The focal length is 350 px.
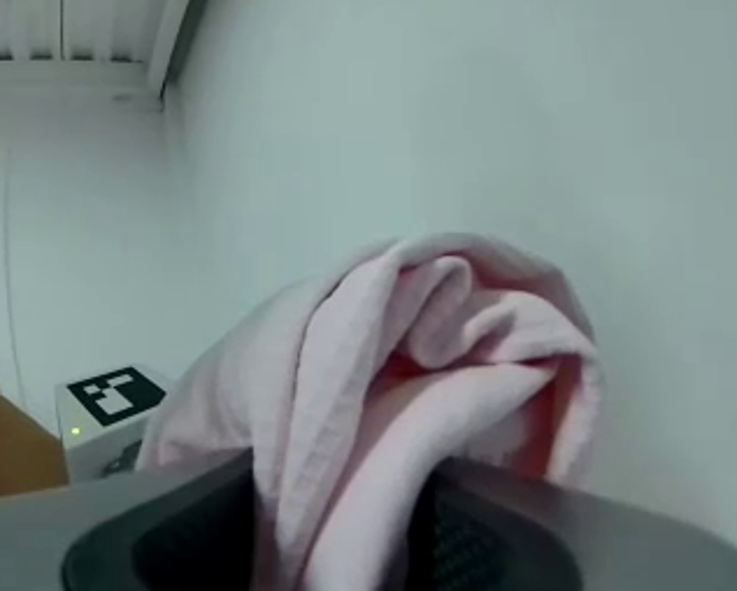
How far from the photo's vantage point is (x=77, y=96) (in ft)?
4.608

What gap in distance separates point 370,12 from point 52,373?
1.813 m

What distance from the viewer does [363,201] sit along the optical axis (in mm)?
702

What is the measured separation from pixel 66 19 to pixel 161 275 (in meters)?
1.455

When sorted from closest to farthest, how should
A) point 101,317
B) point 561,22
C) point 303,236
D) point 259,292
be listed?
point 561,22 → point 303,236 → point 259,292 → point 101,317

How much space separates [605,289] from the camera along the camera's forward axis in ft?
1.319

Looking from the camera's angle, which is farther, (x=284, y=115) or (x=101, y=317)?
(x=101, y=317)

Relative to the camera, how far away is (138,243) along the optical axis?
1552 mm

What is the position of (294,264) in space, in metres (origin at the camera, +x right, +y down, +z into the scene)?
(-0.200, -0.085, 0.929)

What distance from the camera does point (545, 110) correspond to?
418mm

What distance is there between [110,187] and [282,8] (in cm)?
133.1

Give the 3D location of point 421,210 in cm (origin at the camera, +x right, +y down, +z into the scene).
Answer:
(9.4, -14.6, 59.8)

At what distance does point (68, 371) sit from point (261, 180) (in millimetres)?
1269

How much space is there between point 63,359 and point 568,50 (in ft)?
6.410

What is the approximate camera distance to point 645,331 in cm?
37.1

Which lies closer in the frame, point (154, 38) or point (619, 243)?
point (619, 243)

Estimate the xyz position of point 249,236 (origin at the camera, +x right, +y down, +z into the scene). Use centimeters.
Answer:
(-39.8, -20.1, 112.6)

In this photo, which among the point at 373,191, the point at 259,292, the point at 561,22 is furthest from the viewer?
the point at 259,292

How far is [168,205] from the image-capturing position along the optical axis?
66.34 inches

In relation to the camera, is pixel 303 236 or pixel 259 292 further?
pixel 259 292

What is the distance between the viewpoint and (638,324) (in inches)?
14.79

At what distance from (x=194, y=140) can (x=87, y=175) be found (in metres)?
0.631

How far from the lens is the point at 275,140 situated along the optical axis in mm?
935
